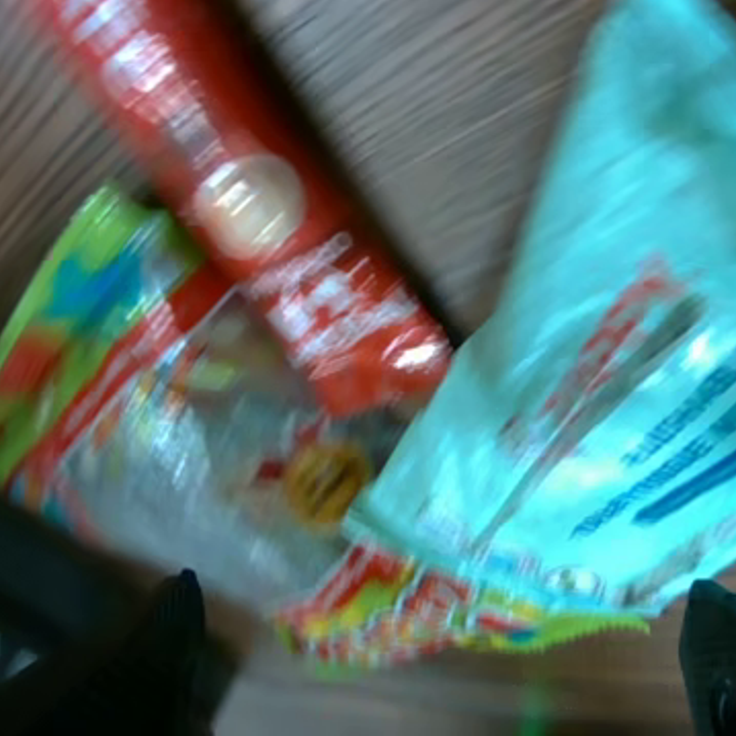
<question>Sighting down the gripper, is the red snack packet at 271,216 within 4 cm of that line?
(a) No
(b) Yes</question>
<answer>(a) No</answer>
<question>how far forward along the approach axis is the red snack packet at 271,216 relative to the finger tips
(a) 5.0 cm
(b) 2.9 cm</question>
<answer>(a) 5.0 cm</answer>
